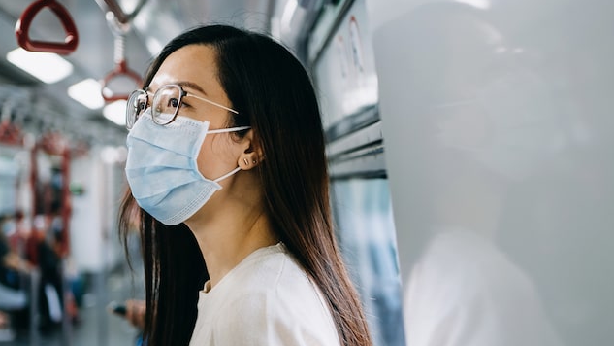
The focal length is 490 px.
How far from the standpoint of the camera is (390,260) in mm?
1917

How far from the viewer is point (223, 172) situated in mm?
919

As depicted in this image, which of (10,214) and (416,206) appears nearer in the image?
(416,206)

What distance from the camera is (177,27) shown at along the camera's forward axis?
2906 mm

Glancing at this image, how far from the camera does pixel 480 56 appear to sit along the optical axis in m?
0.77

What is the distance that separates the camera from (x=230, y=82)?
0.92 metres

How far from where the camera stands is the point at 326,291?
834mm

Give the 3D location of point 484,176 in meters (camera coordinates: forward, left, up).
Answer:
(0.78, -0.28, -0.01)

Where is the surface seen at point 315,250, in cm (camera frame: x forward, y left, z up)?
(87, -1, -14)

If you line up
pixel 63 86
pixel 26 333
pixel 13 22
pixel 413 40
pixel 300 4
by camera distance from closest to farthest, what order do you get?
pixel 413 40 < pixel 300 4 < pixel 13 22 < pixel 63 86 < pixel 26 333

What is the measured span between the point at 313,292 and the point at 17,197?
6374mm

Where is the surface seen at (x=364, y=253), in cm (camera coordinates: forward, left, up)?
(234, -27, -38)

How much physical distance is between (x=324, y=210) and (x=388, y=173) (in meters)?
0.24

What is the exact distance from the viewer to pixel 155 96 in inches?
37.4

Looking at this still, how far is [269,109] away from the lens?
90 cm

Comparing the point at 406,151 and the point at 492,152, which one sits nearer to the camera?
the point at 492,152

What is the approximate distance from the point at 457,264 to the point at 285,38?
169cm

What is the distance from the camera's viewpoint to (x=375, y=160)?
1522 millimetres

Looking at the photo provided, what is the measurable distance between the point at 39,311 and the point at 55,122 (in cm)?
326

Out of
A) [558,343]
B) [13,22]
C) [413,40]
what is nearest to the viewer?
[558,343]

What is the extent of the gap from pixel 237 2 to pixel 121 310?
166 cm

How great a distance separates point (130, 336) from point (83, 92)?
369cm

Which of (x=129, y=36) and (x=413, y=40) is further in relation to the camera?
(x=129, y=36)
